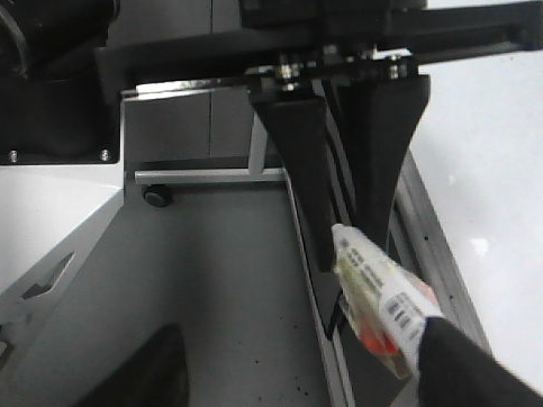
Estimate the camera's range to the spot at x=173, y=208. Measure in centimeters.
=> 141.4 cm.
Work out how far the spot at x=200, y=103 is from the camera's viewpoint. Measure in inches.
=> 47.9 in.
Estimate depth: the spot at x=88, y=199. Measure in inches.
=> 17.9 in.
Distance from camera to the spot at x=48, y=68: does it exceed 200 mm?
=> Yep.
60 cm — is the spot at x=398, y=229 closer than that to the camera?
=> Yep.
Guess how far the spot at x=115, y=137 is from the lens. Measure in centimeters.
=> 46.8 cm.
